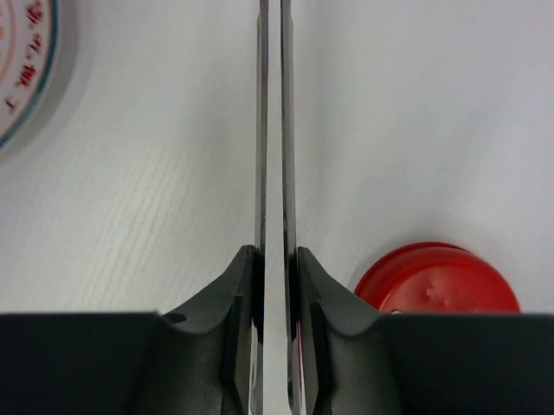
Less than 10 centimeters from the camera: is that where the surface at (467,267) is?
no
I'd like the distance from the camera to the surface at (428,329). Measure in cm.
roughly 3.3 centimeters
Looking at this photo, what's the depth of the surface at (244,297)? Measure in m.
roughly 0.091 meters
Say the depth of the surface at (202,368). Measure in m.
roughly 0.052 meters
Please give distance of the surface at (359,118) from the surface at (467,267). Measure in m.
roughly 0.114 meters
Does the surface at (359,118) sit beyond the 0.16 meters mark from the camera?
yes
